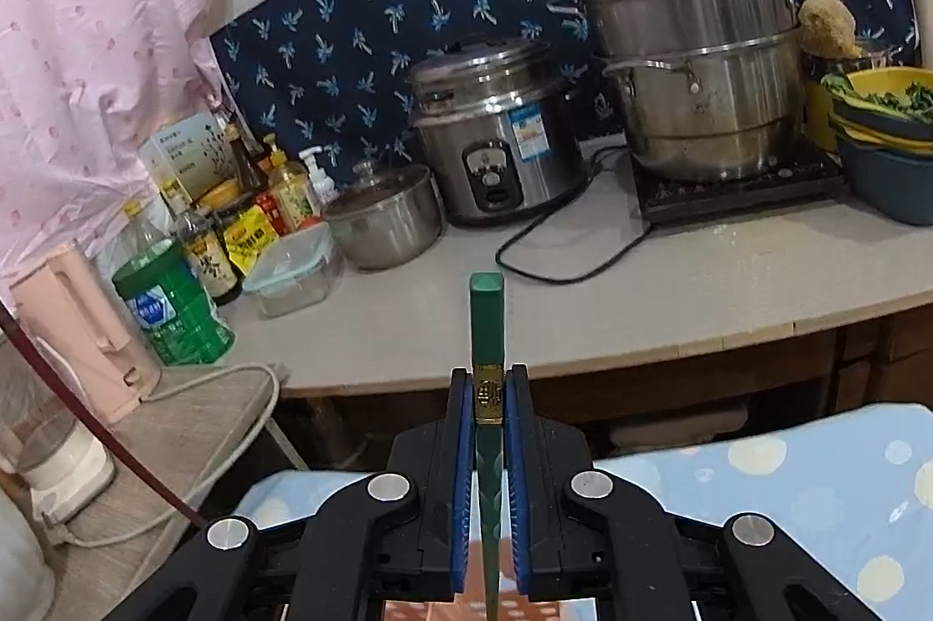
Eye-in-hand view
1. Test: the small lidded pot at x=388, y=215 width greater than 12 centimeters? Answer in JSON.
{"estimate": true}
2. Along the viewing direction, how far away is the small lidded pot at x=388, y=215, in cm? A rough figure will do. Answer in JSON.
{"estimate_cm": 76}
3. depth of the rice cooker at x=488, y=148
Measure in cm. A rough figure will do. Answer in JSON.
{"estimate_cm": 72}
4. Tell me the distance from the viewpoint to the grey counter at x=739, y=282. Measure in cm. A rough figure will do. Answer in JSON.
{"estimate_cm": 50}
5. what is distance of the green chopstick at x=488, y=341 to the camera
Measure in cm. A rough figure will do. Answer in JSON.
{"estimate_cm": 10}
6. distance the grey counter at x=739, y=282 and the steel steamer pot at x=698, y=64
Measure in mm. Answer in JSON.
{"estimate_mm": 245}
